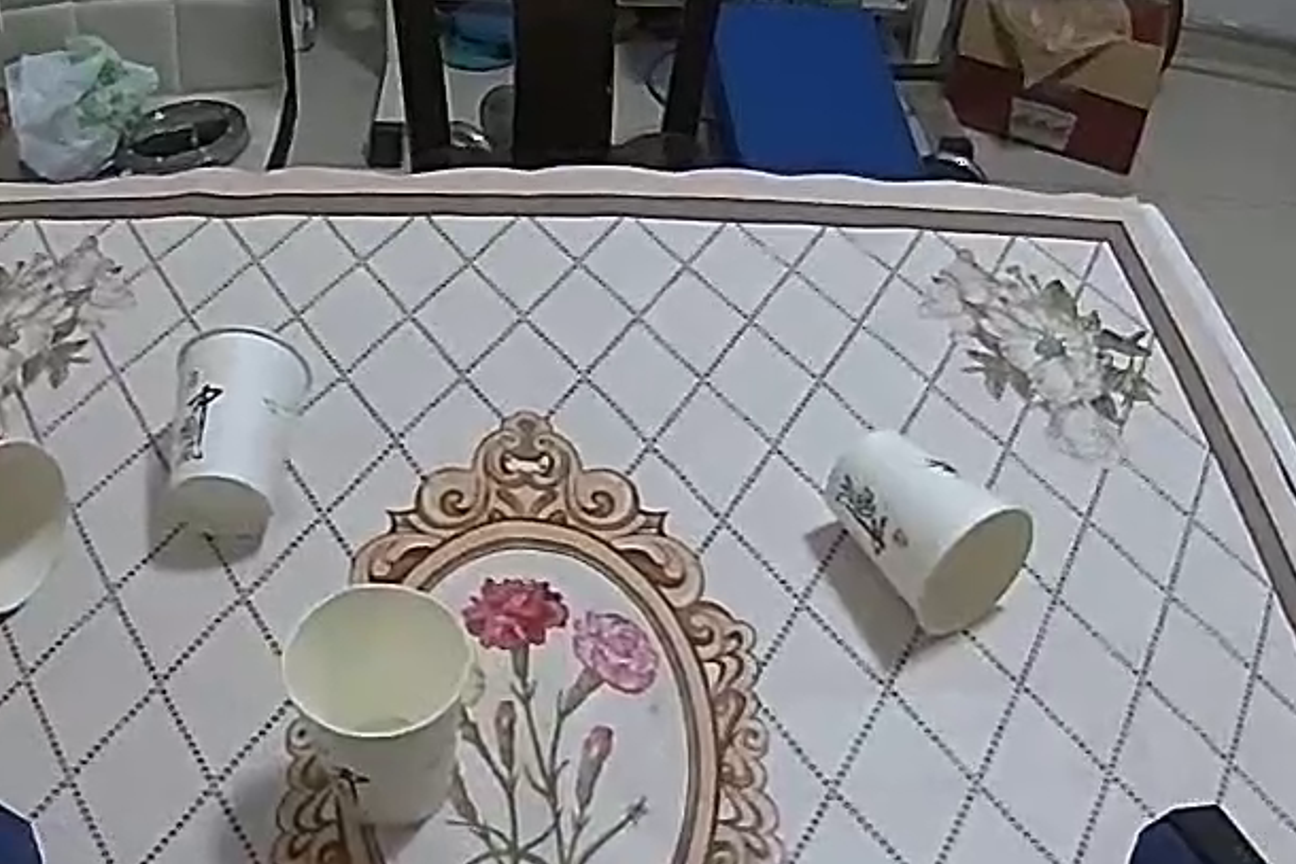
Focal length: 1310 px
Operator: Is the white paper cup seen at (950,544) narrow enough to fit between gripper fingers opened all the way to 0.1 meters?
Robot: yes
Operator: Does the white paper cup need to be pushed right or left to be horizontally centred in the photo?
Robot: left
